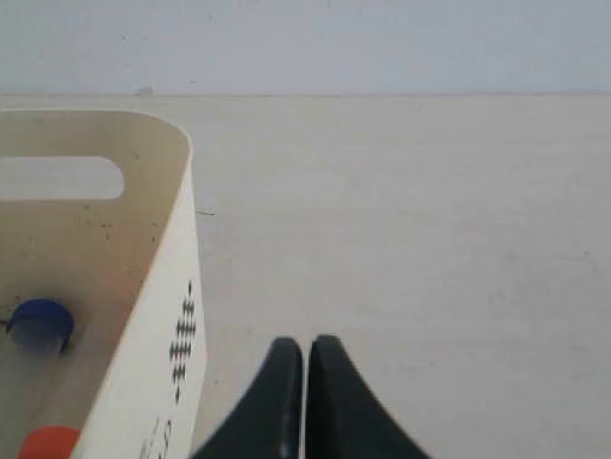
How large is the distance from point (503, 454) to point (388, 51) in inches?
17.55

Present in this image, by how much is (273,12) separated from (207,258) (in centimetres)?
30.6

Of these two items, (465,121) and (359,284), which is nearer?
(359,284)

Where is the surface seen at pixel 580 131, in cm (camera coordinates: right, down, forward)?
(26.6, -9.5, 57.4)

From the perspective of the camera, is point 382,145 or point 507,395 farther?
point 382,145

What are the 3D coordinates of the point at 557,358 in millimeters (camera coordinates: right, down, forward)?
(146, 75, 344)

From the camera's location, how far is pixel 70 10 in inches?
24.19

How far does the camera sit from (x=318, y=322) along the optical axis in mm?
370

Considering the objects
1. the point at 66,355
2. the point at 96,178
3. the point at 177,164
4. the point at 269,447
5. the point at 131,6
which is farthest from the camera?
the point at 131,6

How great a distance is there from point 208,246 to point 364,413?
35.8 centimetres

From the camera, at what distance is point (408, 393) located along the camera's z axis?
1.068 ft

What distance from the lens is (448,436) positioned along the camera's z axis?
0.994 feet

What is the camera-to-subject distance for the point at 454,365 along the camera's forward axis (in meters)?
0.340

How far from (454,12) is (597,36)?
0.492 feet

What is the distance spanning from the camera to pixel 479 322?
368mm

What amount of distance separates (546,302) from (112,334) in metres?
0.273

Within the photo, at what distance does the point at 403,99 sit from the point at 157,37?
0.271 metres

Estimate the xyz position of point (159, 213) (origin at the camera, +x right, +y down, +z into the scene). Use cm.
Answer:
(-7.8, -0.9, 31.6)

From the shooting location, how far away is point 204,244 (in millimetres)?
438

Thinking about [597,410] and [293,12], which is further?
[293,12]

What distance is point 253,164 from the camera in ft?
1.756

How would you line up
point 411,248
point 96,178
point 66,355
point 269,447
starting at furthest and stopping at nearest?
point 96,178 → point 411,248 → point 66,355 → point 269,447

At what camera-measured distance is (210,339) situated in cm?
36.0
